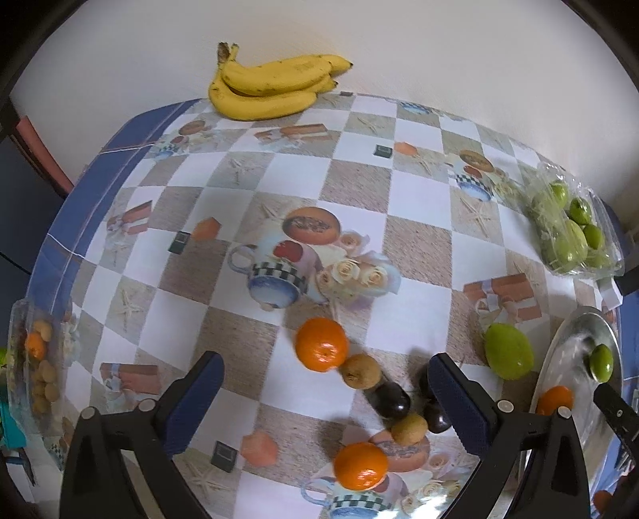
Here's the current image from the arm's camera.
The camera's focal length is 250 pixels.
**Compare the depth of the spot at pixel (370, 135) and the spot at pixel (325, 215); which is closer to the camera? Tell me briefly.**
Looks like the spot at pixel (325, 215).

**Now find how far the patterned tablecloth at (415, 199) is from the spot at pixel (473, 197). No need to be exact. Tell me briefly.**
About 8 centimeters, straight-line.

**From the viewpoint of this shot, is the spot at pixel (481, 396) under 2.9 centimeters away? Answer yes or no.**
no

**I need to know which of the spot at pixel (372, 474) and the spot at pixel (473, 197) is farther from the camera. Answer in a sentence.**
That would be the spot at pixel (473, 197).

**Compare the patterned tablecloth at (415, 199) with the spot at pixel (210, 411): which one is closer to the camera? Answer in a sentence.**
The spot at pixel (210, 411) sits closer.

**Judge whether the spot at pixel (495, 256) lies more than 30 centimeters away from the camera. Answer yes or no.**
no

